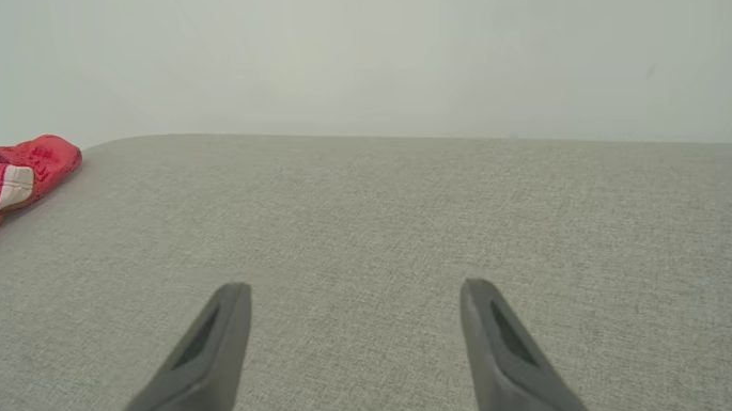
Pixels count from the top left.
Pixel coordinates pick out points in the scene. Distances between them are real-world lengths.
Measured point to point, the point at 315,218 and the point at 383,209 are 4.3 centimeters apart.
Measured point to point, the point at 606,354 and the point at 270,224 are 21.6 centimeters apart.
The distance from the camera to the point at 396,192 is 34.5 centimeters.
